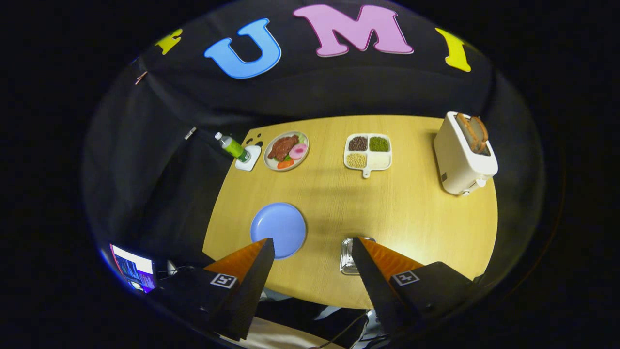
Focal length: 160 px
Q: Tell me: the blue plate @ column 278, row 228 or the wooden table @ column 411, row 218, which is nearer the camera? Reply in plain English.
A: The nearer one is the wooden table.
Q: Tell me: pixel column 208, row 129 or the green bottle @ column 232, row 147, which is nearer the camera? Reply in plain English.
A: The nearer one is the green bottle @ column 232, row 147.
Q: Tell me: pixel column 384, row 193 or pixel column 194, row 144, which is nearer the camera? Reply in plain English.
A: The nearer one is pixel column 384, row 193.
